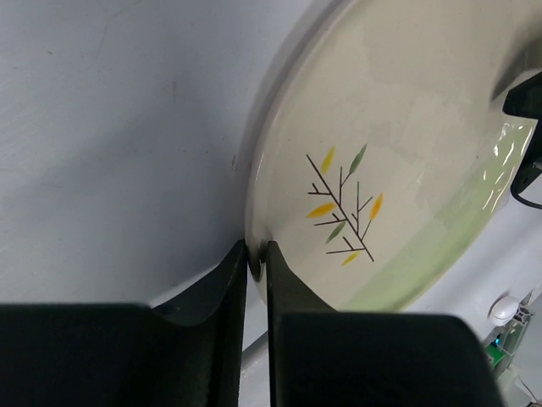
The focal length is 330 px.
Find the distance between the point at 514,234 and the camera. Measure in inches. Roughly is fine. Roughly 15 in.
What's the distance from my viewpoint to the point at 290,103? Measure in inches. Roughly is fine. The depth is 5 in.
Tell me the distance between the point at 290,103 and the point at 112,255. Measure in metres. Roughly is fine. Straight line: 0.08 m.
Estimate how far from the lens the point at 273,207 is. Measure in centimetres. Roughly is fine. 14 cm, roughly.
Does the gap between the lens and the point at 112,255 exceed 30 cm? No
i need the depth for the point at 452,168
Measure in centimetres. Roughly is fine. Around 20 cm.
